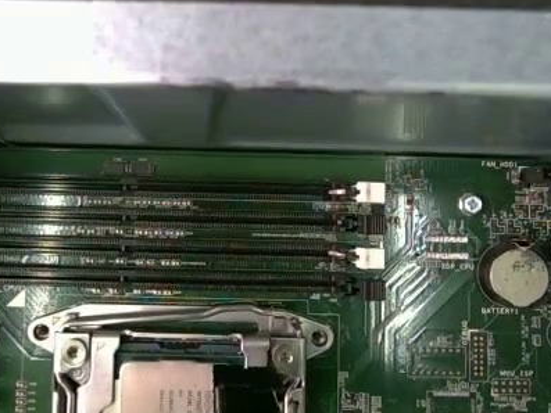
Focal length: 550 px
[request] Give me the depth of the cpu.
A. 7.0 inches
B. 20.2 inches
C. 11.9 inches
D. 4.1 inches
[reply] A.
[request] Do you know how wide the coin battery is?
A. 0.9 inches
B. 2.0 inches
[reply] A.
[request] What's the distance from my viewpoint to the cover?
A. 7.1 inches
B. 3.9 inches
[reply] A.
